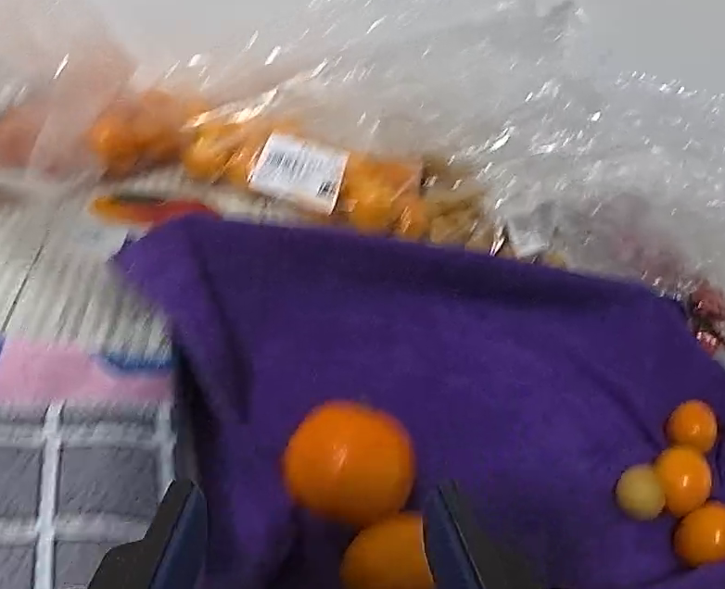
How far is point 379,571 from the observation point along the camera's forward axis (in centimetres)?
14.9

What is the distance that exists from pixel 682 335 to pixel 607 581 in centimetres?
20.4

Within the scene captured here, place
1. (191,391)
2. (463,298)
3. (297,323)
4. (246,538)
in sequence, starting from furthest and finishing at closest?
(463,298)
(297,323)
(191,391)
(246,538)

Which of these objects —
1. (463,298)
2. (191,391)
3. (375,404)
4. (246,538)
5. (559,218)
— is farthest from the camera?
(559,218)

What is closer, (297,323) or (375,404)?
(375,404)

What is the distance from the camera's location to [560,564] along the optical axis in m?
0.20

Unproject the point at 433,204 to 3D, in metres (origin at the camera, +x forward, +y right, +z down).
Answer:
(0.378, 0.048, -0.061)

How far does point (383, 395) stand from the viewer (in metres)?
0.25

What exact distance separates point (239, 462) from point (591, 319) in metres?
0.26

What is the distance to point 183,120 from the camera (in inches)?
13.97

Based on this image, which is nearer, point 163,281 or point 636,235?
point 163,281

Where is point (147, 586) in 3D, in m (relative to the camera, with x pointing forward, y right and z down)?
(0.075, -0.033, 0.045)

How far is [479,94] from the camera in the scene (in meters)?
0.38

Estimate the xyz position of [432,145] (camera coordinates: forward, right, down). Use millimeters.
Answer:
(384, 49, -103)

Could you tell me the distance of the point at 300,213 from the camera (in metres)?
0.35

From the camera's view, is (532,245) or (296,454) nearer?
(296,454)

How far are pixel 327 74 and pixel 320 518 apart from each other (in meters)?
0.27

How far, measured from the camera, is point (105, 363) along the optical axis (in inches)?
8.35

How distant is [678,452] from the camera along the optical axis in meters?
0.24

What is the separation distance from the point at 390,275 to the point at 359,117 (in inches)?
4.87

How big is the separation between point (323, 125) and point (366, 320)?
0.474ft

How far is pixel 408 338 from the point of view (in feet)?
0.94

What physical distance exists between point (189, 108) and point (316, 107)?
0.280 ft
